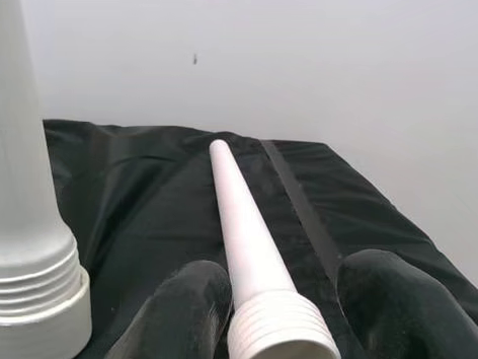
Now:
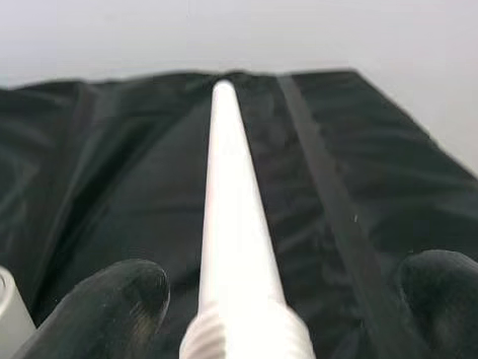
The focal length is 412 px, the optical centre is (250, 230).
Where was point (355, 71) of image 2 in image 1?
[325, 145]
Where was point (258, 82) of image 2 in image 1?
[246, 144]
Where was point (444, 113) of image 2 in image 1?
[395, 187]
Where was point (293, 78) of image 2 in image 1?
[274, 144]
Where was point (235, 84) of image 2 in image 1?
[228, 143]
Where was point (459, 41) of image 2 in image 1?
[409, 132]
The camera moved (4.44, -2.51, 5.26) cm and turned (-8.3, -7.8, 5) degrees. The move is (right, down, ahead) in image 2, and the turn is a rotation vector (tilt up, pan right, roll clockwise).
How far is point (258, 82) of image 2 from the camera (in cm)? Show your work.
Match in image 1: (246, 144)
Lens distortion: small
Without the rotation = (246, 144) rotated by (8.3, 7.8, -5) degrees = (293, 77)
Shift in x = 293 - 258 = 35 px
Pixels from centre = 293 - 250 = 43 px
Depth = (focal length * move right - pixels from centre * move ahead) / shift = (412 * 4.44 - 43 * 5.26) / 35 = (1829.28 - 226.18) / 35 = 1603.1 / 35 = 45.8 cm
